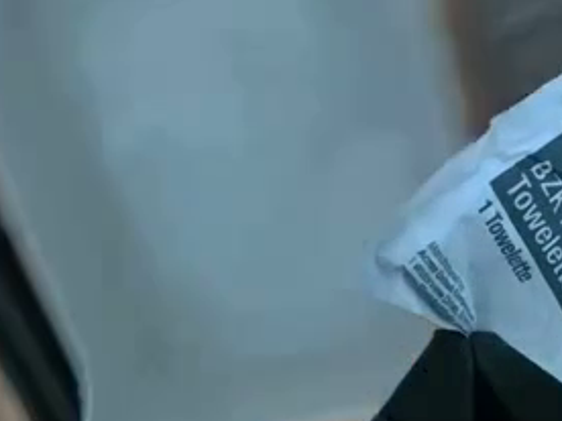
Q1. camera to the spot at [324, 409] longer than camera to the spot at [202, 55]?
A1. yes

Q2. At what distance from the camera does the spot at [157, 161] appear?
A2. 26.6 cm

Q3. What's the z-distance of the spot at [123, 59] from the camera?
A3. 25.7 cm

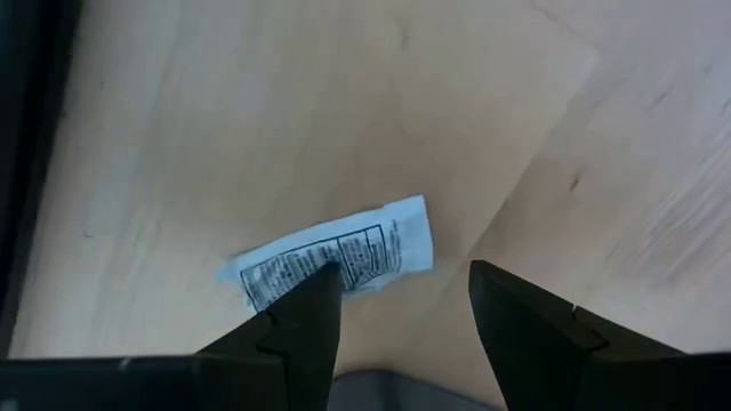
Q4. camera to the spot at [530, 317] longer than camera to the spot at [548, 122]?
A4. no

Q5. At what distance from the camera does the spot at [642, 118] appear?
A5. 9.8 cm

Q6. What's the z-distance of the spot at [163, 336] from the camera?
A6. 11.0 cm

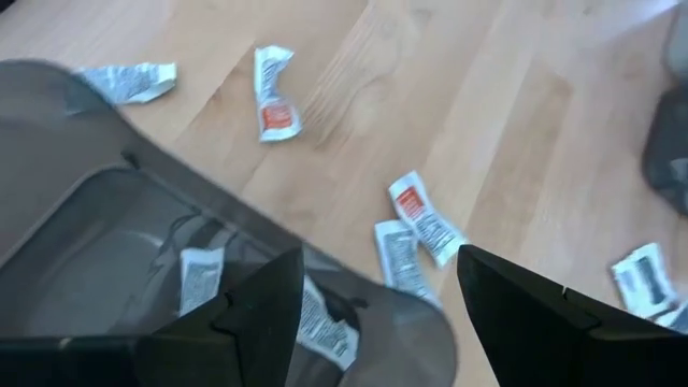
Q7. camera to the spot at [204, 277] longer than camera to the spot at [346, 255]?
A7. no

Q8. At what distance from the camera does the spot at [28, 133] appear?
A8. 14.0 cm

Q9. What's the z-distance of the spot at [363, 302] from the camera?
A9. 20.7 cm

